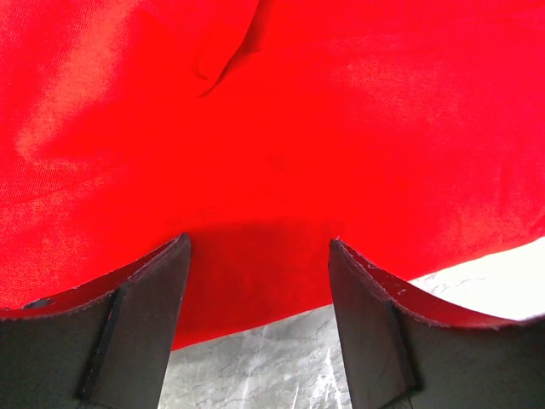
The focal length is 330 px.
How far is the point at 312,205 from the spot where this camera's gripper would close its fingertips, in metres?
0.04

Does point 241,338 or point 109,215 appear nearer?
point 109,215

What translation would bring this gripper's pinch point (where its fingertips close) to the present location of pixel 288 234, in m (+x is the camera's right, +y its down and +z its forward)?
(0.014, -0.004, 0.018)

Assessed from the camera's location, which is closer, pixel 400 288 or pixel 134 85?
pixel 400 288

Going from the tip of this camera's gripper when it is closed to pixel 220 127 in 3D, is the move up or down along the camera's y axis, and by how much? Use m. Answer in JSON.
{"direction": "up", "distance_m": 0.053}

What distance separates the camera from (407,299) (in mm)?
82

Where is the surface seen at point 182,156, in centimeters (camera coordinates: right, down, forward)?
(-3.9, -2.2, 14.7)

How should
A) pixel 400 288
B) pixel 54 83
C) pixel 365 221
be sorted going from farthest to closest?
pixel 365 221 > pixel 54 83 > pixel 400 288

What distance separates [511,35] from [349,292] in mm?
194

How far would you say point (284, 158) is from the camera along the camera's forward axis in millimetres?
161

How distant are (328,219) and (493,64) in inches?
5.41

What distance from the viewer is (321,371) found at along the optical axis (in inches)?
7.40

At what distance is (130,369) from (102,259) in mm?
66

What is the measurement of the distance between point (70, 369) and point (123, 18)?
12.5 cm

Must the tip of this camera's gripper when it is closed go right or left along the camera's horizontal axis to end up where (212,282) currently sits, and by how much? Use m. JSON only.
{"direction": "left", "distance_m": 0.022}

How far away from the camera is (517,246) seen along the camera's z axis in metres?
0.22

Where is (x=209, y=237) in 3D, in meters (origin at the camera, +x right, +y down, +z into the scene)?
(-0.028, 0.014, 0.155)

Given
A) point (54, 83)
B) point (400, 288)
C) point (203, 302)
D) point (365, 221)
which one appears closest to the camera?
point (400, 288)

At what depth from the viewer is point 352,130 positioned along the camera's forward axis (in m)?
0.17

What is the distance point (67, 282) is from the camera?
0.14 meters

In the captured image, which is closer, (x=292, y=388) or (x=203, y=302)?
(x=203, y=302)

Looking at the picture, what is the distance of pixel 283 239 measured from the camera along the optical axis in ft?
0.55

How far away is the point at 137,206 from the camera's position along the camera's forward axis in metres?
0.14

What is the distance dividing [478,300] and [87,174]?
240 mm

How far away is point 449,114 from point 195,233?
15.4cm

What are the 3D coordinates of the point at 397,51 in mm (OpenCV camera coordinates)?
(66, -81, 173)

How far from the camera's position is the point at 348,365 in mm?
113
